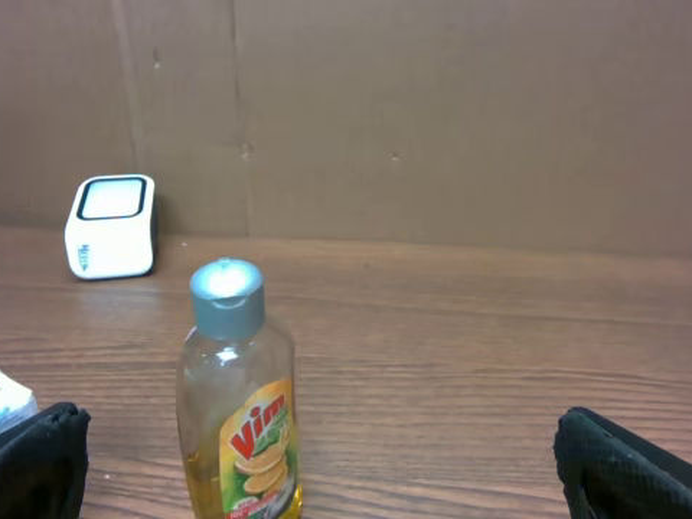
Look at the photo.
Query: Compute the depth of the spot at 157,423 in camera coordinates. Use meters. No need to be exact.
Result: 0.33 meters
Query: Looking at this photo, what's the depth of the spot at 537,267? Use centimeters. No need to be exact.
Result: 57 centimeters
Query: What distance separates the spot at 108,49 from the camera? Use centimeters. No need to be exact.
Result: 55 centimeters
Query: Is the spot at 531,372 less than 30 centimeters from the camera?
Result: no
